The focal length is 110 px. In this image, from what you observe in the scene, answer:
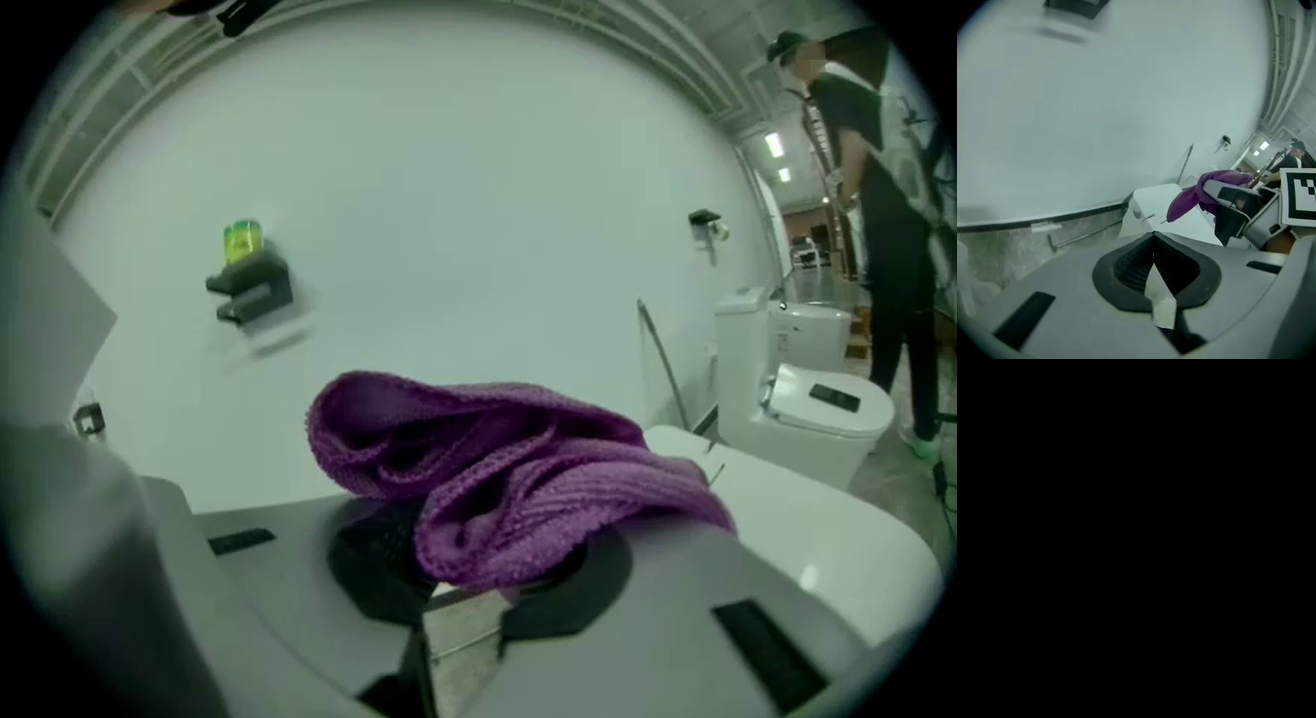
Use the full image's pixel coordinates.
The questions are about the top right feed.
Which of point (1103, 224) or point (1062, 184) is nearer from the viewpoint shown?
point (1062, 184)

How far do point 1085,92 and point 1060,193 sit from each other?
0.51 meters

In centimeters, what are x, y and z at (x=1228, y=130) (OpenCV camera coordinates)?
(115.6, -63.7, 99.4)

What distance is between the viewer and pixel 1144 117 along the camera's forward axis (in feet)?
1.54

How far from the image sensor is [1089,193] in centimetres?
66.1

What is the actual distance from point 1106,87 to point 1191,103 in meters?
0.50

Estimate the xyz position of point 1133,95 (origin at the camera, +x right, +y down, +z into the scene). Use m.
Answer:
(-0.021, -0.341, 0.367)

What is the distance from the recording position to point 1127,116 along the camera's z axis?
0.43 metres

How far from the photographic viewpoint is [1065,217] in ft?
2.19

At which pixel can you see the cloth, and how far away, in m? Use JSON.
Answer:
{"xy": [1199, 193], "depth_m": 0.171}

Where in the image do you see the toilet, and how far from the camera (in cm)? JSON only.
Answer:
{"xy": [1150, 207], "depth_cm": 45.6}

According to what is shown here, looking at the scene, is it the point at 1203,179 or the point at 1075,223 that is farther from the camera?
the point at 1075,223

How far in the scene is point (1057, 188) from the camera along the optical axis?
0.51 meters

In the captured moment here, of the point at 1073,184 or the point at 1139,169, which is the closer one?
the point at 1073,184

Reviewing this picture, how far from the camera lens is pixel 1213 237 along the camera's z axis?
473 mm

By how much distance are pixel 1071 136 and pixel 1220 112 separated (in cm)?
113.8

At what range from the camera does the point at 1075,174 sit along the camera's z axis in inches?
20.23

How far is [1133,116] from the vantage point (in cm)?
44.2

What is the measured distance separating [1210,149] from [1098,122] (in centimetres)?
128.8
